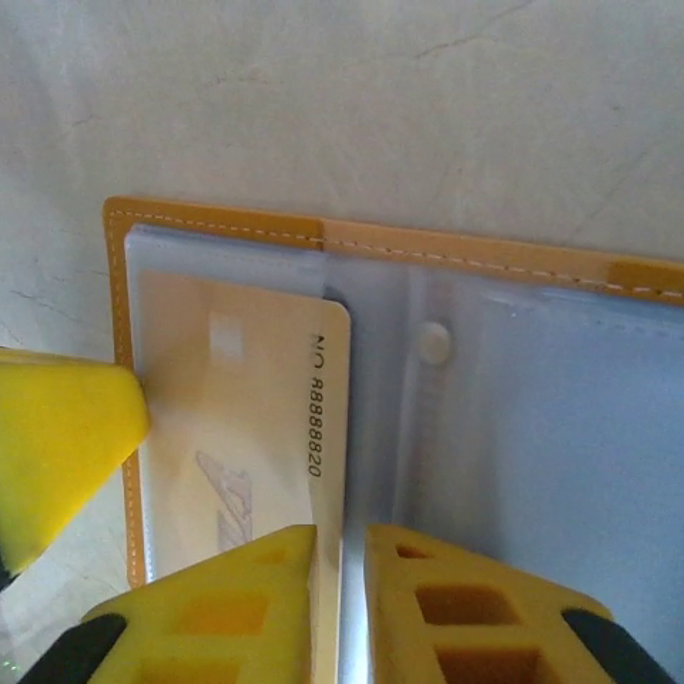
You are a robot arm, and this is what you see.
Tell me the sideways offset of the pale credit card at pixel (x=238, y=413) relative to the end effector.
20 mm left
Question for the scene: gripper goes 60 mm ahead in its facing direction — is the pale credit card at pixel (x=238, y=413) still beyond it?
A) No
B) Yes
A) No
